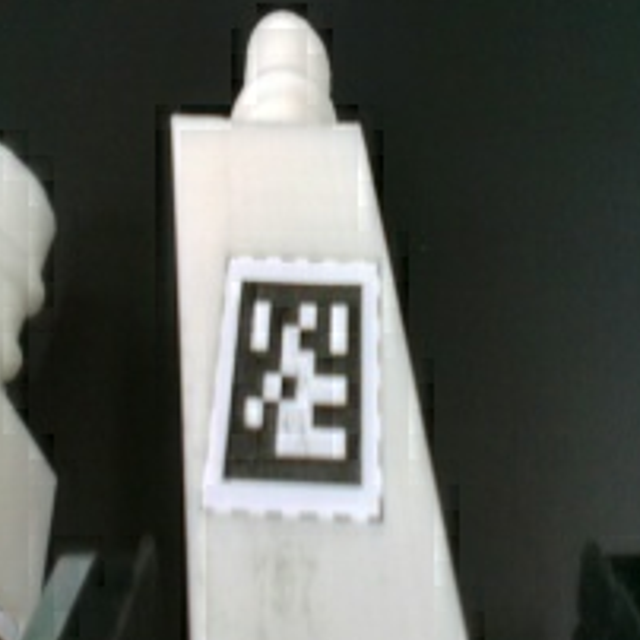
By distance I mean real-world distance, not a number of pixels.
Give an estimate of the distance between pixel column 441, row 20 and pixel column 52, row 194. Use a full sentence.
In the real scene, pixel column 441, row 20 and pixel column 52, row 194 are separated by 11.6 cm, point to point.
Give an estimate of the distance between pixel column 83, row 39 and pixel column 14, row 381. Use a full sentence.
In the real scene, pixel column 83, row 39 and pixel column 14, row 381 are separated by 6.9 cm, point to point.
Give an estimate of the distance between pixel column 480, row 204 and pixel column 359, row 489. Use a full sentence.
In the real scene, pixel column 480, row 204 and pixel column 359, row 489 are separated by 7.7 cm, point to point.
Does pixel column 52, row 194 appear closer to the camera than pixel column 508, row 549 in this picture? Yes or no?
No
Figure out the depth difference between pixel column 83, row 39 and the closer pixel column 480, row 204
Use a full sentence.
Pixel column 83, row 39 sits deeper in the scene than pixel column 480, row 204, by 2.7 cm.
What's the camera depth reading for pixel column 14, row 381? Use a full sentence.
The distance between the lens and pixel column 14, row 381 is 11.9 cm.
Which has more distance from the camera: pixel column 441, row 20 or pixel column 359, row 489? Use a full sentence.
Between pixel column 359, row 489 and pixel column 441, row 20, the one lying at greater depth is pixel column 441, row 20.
